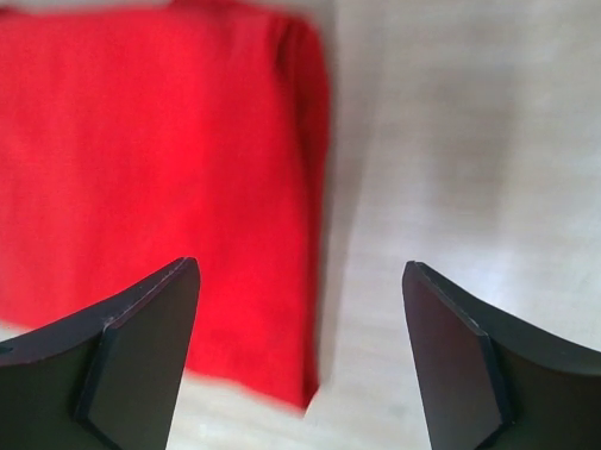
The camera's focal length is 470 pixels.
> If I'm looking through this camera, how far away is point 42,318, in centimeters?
31.5
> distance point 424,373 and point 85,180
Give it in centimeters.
21.2
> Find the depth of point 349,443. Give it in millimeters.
261
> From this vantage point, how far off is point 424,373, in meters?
0.125
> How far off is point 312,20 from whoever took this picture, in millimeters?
208
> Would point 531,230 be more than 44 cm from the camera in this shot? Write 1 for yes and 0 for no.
0
